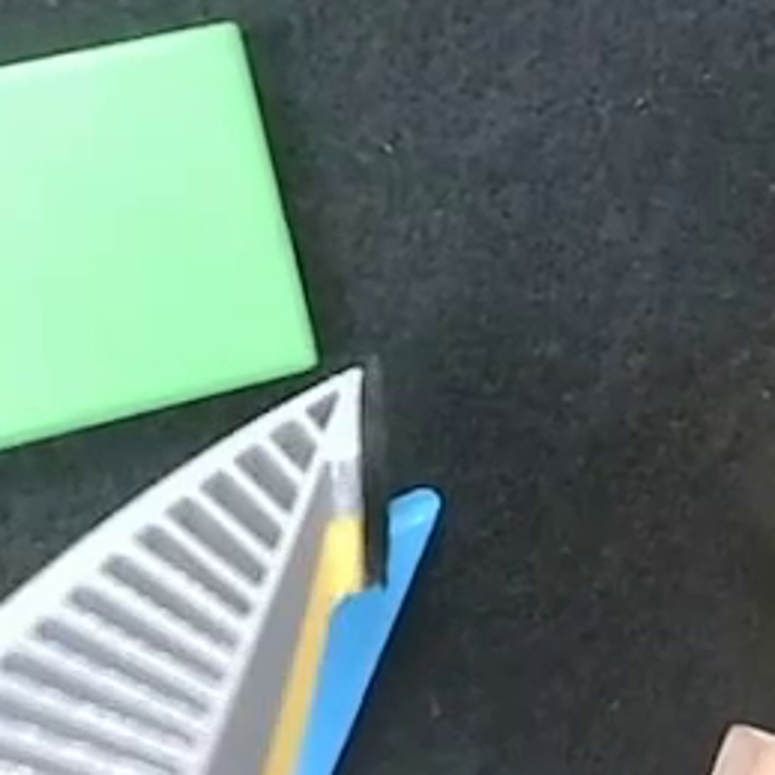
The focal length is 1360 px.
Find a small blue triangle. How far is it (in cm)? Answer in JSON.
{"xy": [357, 632], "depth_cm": 13.0}
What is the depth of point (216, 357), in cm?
12.7
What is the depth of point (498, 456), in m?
0.141
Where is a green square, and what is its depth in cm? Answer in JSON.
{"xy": [85, 198], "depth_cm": 12.6}
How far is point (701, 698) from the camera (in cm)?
14.3
